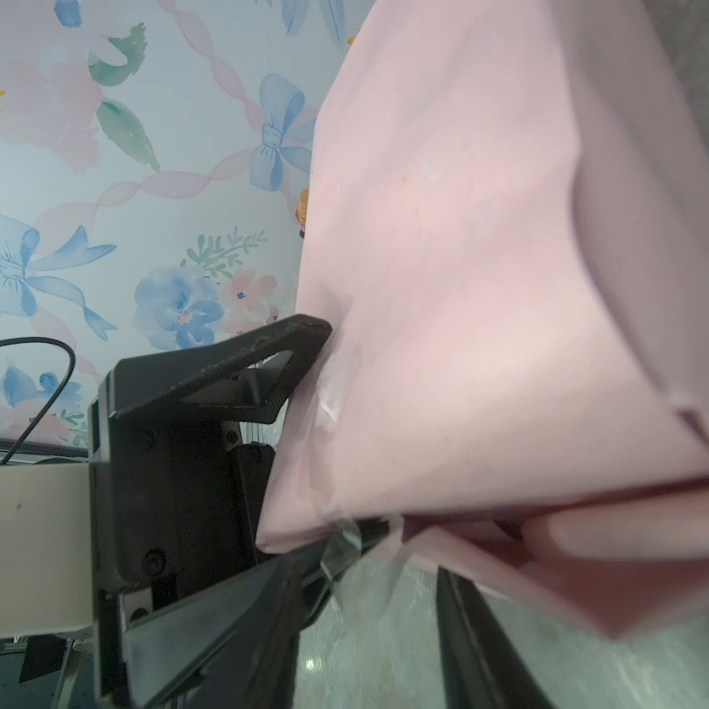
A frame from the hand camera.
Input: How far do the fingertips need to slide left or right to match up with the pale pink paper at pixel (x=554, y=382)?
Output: right by 2.0 cm
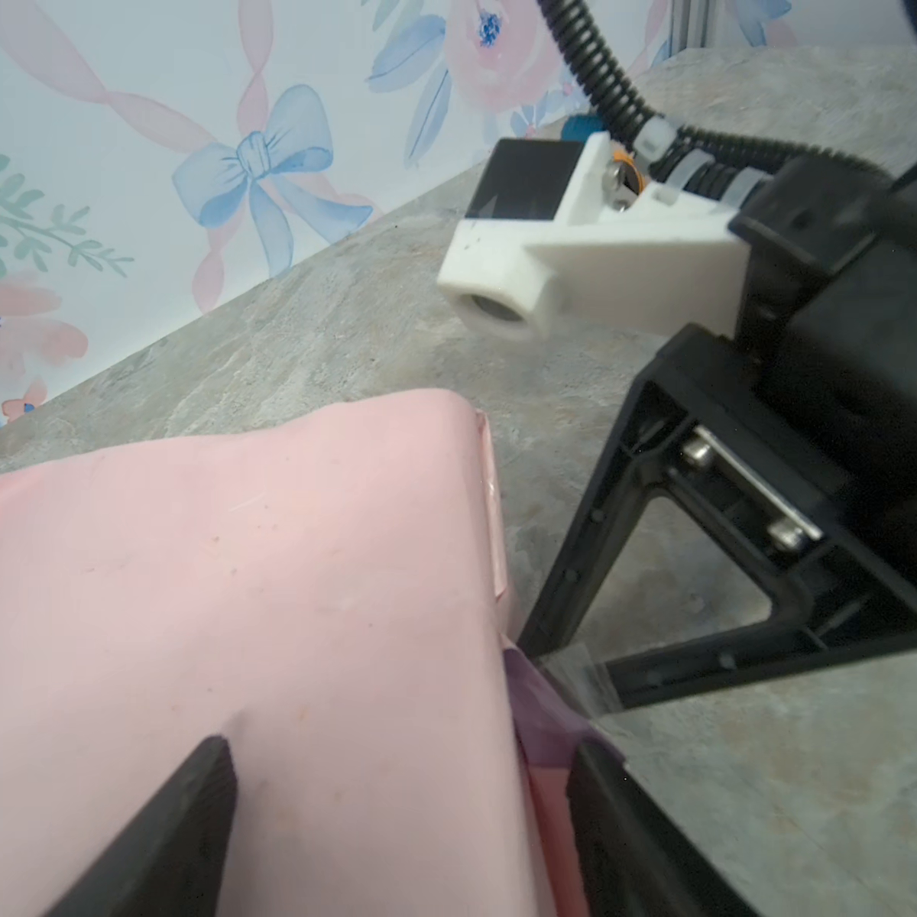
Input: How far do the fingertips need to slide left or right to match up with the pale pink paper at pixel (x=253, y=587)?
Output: left by 3.6 cm
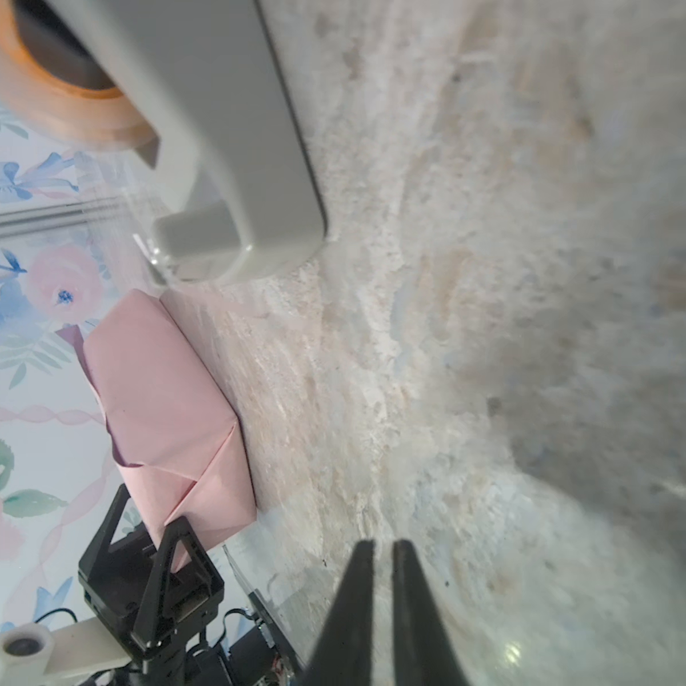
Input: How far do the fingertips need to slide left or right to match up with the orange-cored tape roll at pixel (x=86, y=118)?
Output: left by 7.9 cm
